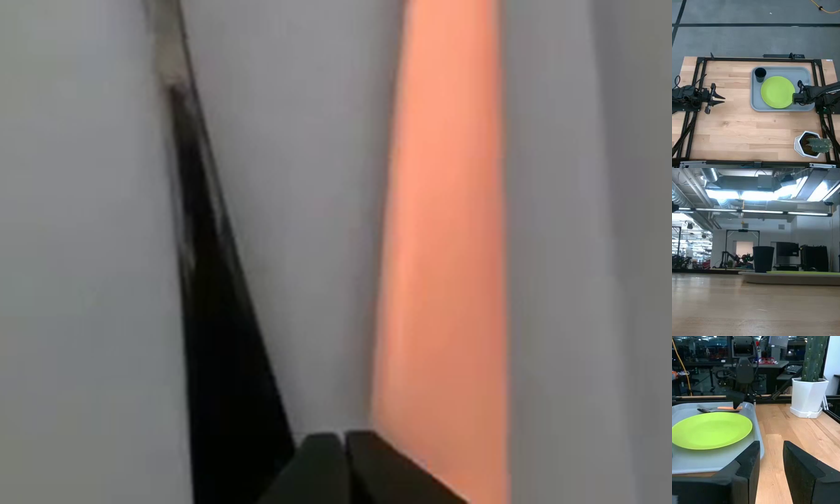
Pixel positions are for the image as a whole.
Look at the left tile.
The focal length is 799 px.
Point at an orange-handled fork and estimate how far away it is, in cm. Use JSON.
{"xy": [443, 253], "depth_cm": 10.8}
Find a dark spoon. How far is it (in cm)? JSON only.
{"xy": [188, 228], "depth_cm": 11.4}
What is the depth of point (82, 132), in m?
0.114
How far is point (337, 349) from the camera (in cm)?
11.6
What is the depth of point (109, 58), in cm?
11.4
